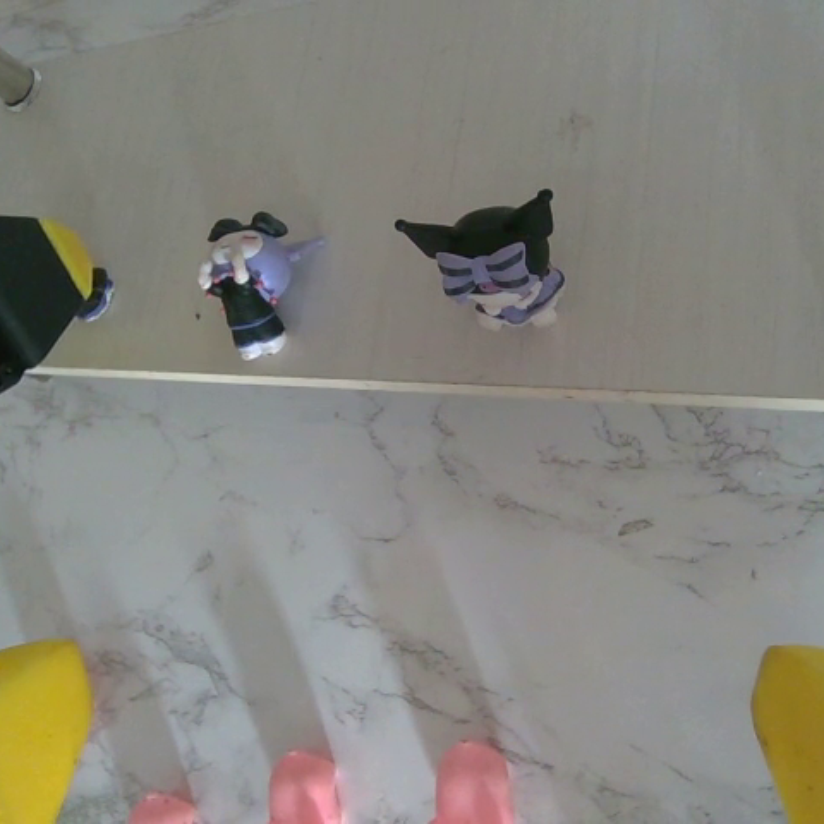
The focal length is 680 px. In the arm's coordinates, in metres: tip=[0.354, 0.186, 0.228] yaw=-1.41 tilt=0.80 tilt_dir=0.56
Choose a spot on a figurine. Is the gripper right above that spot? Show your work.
Figurine: pixel (491, 256)
Spot straight below the gripper: (611, 641)
Gap right in the picture ≈ -0.014 m
Gap up in the picture ≈ 0.119 m
Picture right, in the arm's axes = (cos(yaw), sin(yaw)) = (cos(-1.41), sin(-1.41)) = (0.160, -0.987)
Picture up, in the arm's axes = (-sin(yaw), cos(yaw)) = (0.987, 0.160)
Move = gap right · picture right + gap up · picture up = -0.014 · (0.160, -0.987) + 0.119 · (0.987, 0.160) = (0.115, 0.033) m
New position = tip + move = (0.354, 0.186) + (0.115, 0.033) = (0.469, 0.219) m
Distance to move = √(0.115² + 0.033²) = 0.120 m
Lined up (within 0.02 m)? 0.120 ≥ 0.02, so no
